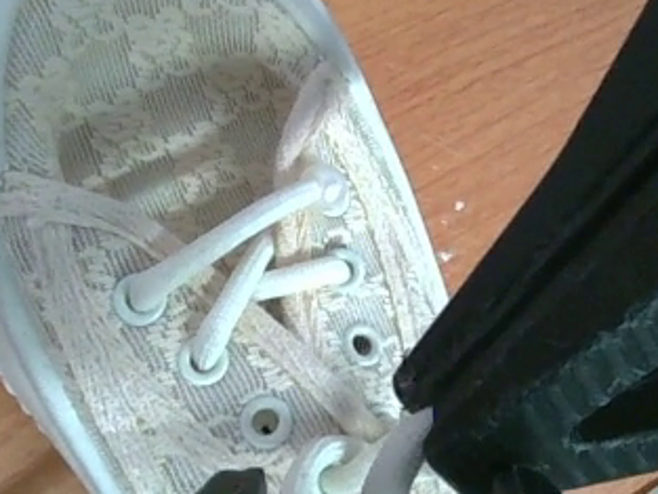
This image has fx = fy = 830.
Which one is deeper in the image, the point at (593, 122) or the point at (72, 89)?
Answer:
The point at (72, 89)
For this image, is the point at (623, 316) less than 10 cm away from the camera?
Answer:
Yes
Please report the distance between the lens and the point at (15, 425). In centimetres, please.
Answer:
18.2 cm
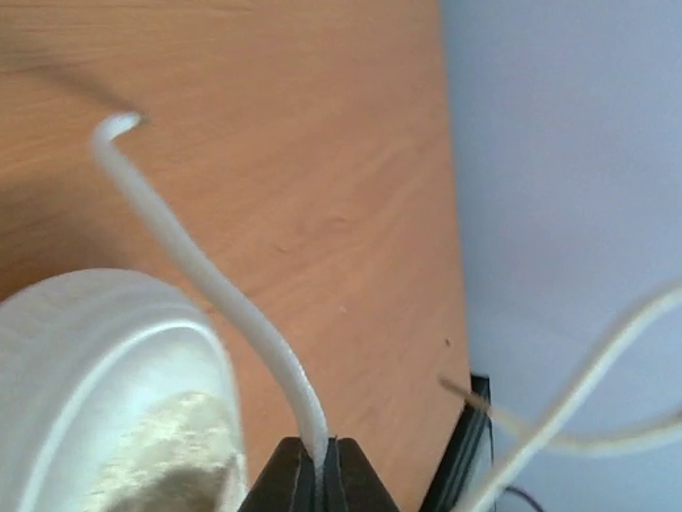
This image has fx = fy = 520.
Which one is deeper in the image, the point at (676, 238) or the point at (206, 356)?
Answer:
The point at (676, 238)
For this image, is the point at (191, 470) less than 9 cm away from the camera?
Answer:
No
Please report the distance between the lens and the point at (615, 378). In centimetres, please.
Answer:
63.7 cm
